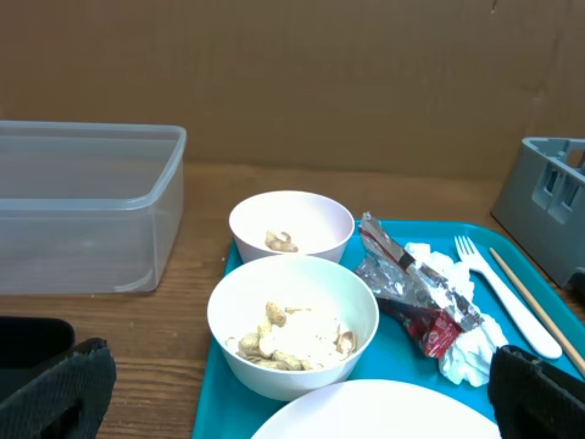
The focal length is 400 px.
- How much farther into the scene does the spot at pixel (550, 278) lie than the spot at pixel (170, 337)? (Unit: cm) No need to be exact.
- Around 9 cm, I think.
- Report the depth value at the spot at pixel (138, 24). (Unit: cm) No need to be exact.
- Approximately 52 cm.
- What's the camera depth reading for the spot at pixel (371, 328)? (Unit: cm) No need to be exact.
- About 27 cm from the camera.
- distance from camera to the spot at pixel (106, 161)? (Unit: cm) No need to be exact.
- 46 cm or so.
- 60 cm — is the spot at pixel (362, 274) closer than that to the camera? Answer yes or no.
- yes
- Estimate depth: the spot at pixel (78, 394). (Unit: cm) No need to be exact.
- Somewhere near 8 cm.
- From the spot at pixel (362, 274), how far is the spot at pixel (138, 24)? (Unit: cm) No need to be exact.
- Looks like 45 cm.
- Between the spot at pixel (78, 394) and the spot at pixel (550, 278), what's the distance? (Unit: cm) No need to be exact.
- ~44 cm
